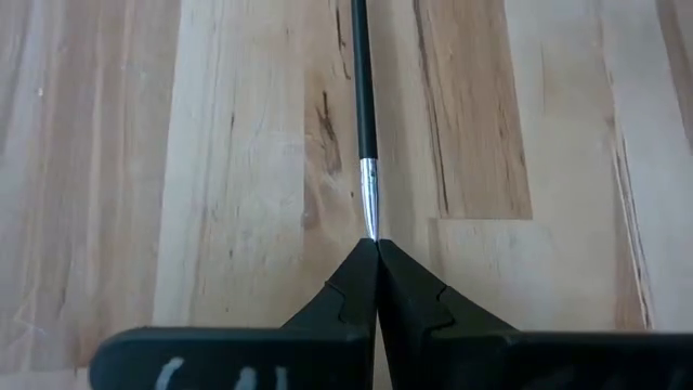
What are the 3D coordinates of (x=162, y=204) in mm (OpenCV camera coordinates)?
(-58, 2, 108)

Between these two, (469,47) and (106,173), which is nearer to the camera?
(106,173)

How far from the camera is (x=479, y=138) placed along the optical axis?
13.7 cm

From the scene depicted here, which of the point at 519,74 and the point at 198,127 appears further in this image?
the point at 519,74

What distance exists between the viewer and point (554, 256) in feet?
0.435

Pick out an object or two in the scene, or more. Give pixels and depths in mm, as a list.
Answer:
- thin dark brush (363, 99): 120 mm

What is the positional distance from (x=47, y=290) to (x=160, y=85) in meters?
0.070

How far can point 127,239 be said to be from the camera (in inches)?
4.09

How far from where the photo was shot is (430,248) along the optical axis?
0.404ft

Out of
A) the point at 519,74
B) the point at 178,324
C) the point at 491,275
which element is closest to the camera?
the point at 178,324

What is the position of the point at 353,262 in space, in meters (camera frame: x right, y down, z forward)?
(0.001, 0.016, 0.087)

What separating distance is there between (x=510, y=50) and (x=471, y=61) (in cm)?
2.1

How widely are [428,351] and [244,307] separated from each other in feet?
0.214

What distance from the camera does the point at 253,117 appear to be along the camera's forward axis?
12.0 centimetres

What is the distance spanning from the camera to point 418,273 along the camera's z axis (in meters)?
0.082

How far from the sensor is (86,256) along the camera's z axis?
101 mm

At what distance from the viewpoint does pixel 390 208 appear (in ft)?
0.404

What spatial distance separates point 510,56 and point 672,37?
9.6 cm
